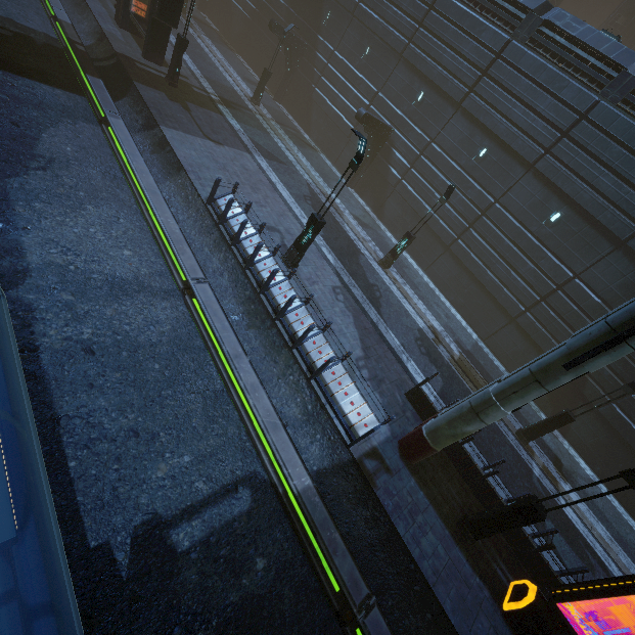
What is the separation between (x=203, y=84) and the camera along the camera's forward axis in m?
22.3

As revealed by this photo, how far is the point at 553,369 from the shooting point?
747 centimetres

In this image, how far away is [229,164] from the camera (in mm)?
16898

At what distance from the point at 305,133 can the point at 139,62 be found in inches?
527

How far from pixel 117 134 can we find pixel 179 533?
590 inches

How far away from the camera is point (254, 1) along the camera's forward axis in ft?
102

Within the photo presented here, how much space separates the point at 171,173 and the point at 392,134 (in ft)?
52.3

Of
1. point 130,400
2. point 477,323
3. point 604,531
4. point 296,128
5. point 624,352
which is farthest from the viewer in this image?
point 296,128

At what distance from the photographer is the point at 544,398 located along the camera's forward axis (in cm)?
1863

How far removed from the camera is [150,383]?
343 inches

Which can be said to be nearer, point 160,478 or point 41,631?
point 41,631

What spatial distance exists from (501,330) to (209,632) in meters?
19.7

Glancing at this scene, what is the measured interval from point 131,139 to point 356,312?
12.1 metres

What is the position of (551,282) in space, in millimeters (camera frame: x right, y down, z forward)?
(12835, -1890, 17775)

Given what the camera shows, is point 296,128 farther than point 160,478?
Yes

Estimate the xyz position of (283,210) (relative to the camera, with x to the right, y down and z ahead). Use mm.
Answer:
(-1720, -5524, 16963)

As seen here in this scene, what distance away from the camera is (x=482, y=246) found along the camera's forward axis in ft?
65.3

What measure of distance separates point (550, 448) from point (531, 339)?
588cm

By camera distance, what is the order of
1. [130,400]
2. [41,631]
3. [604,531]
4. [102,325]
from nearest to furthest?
1. [41,631]
2. [130,400]
3. [102,325]
4. [604,531]

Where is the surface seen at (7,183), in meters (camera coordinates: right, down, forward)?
(-9.55, -4.13, 10.27)

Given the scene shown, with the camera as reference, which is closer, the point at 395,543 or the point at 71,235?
the point at 395,543

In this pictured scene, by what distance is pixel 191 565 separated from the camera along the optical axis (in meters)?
6.77

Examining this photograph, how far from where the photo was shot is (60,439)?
6.95 metres
